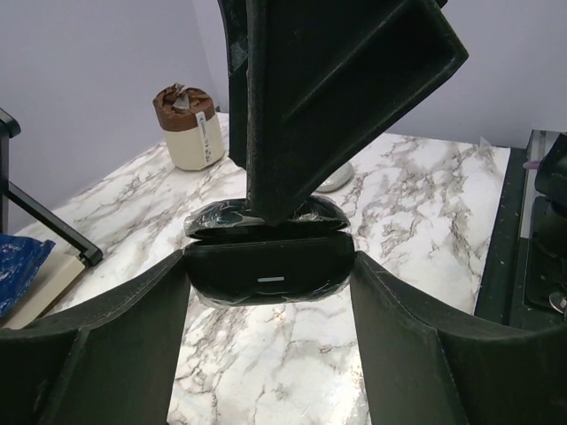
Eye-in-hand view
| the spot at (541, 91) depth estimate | 573mm. |
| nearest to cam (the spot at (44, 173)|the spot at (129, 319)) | The spot at (129, 319). |
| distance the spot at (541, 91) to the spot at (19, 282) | 811mm. |
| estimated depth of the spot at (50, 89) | 608mm. |
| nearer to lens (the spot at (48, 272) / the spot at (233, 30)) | The spot at (233, 30). |
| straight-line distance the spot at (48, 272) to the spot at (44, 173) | 273mm. |
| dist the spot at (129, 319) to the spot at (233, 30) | 139mm. |
